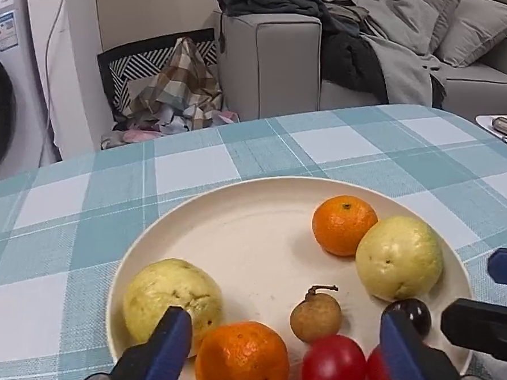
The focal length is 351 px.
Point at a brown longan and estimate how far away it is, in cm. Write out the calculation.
Pixel: (316, 318)
Edges: (291, 327), (340, 307)
Size in pixels = √((340 - 291)² + (327 - 307)²) = 53 px
Real size ≈ 2.6 cm
Distance from the camera = focal length × real size / size in pixels = 351 × 2.6 / 53 = 17.2 cm
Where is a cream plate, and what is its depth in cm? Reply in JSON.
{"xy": [249, 233], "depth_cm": 23.6}
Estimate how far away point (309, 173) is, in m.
0.316
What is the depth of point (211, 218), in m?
0.239
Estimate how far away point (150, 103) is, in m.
1.293
